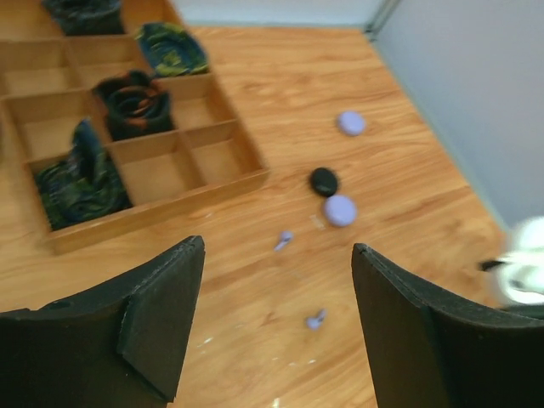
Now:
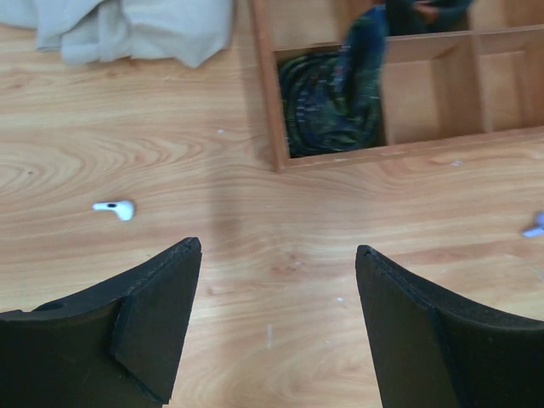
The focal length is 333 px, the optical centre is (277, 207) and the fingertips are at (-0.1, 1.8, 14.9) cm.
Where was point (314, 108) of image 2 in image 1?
[61, 190]
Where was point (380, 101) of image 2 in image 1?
[122, 180]
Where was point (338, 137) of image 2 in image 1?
[86, 205]
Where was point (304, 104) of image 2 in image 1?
[55, 190]
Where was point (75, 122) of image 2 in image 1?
out of view
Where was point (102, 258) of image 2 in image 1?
out of view
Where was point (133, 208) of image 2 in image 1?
out of view
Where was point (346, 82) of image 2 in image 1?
[81, 169]
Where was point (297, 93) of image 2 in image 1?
[51, 186]
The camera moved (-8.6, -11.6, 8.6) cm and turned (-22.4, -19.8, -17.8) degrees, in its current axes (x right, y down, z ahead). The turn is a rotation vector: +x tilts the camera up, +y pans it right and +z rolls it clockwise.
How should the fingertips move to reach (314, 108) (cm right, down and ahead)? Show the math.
Match in image 1: (61, 190)
Lens distortion: small
With the camera's turn undone = (61, 190) rotated by (22.4, 19.8, 17.8) degrees = (216, 14)
Parallax in x = 216 - 314 = -98 px
Pixels from centre = 216 - 277 = -61 px
Depth = (focal length * move right - pixels from centre * move ahead) / parallax = (333 * (-8.6) - (-61) * 8.6) / (-98) = (-2863.8 - (-524.6)) / (-98) = -2339.2 / (-98) = 23.9 cm
Right of the camera = (x - centre x) * depth / focal length = (314 - 277) * 23.9 / 333 = 2.7 cm
Down from the camera = (y - centre y) * depth / focal length = (108 - 207) * 23.9 / 333 = -7.1 cm
Offset = (right, down, depth) - fingertips = (2.7, -7.1, 23.9) - (-0.1, 1.8, 14.9) = (2.8, -8.9, 9.0) cm
Between the fingers? no
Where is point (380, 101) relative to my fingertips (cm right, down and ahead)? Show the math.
Match in image 1: (122, 180)
Lens distortion: small
With the camera's turn undone = (122, 180) rotated by (22.4, 19.8, 17.8) degrees = (272, 15)
Parallax in x = 272 - 380 = -108 px
Pixels from centre = 272 - 277 = -5 px
Depth = (focal length * move right - pixels from centre * move ahead) / parallax = (333 * (-8.6) - (-5) * 8.6) / (-108) = (-2863.8 - (-43)) / (-108) = -2820.8 / (-108) = 26.1 cm
Right of the camera = (x - centre x) * depth / focal length = (380 - 277) * 26.1 / 333 = 8.1 cm
Down from the camera = (y - centre y) * depth / focal length = (101 - 207) * 26.1 / 333 = -8.3 cm
Offset = (right, down, depth) - fingertips = (8.1, -8.3, 26.1) - (-0.1, 1.8, 14.9) = (8.2, -10.1, 11.2) cm
Between the fingers? no
